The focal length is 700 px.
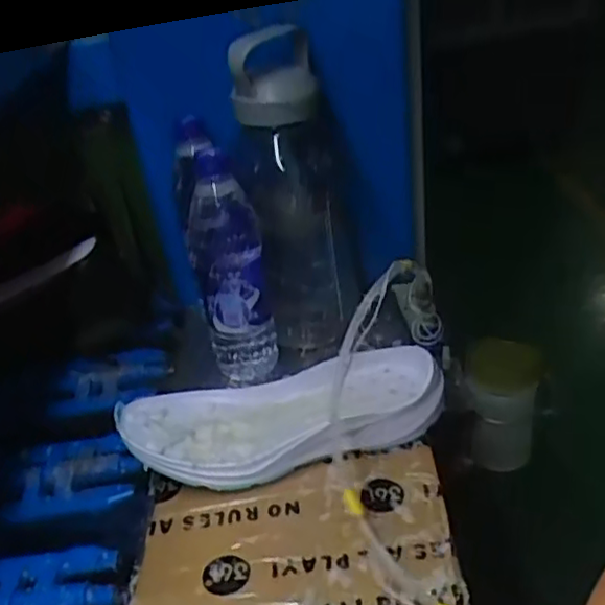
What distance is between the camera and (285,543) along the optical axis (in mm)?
527

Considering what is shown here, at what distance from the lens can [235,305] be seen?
0.646 m

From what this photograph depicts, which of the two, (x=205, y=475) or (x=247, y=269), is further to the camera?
(x=247, y=269)

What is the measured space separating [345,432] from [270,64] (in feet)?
1.014

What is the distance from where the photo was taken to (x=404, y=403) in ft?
1.972

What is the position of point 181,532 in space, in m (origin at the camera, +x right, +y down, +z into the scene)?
(-0.095, 0.180, 0.549)

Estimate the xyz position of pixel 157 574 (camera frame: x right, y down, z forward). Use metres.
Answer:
(-0.108, 0.201, 0.520)

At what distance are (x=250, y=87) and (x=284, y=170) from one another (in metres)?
0.085

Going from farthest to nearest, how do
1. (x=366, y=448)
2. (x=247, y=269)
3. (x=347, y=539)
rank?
(x=247, y=269) → (x=366, y=448) → (x=347, y=539)

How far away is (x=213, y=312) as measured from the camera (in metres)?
0.662

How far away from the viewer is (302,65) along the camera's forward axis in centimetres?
63.4

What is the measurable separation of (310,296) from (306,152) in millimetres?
153

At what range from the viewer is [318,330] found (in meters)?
0.728

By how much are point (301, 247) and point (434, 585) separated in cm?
34.8

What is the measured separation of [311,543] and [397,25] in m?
0.461

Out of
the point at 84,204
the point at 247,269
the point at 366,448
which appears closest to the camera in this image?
the point at 366,448

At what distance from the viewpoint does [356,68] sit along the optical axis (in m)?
0.663

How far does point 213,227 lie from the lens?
0.614 meters

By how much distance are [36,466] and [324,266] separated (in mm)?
346

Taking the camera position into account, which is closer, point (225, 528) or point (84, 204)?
point (225, 528)

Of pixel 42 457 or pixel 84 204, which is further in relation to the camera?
pixel 84 204

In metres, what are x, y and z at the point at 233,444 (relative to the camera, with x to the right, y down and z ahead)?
(-0.058, 0.120, 0.592)

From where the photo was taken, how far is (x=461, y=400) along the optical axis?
2.405 feet
